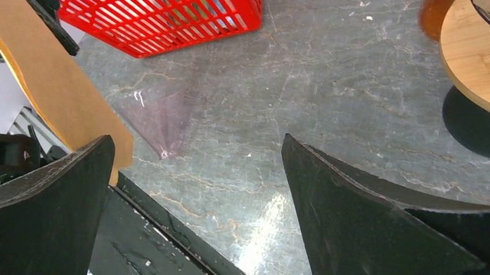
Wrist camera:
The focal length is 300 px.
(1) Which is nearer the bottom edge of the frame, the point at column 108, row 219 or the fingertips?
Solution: the point at column 108, row 219
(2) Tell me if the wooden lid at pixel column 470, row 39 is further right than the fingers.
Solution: yep
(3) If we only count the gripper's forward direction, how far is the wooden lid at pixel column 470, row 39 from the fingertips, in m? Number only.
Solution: 0.074
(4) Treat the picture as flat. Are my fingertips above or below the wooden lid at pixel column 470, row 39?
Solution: below
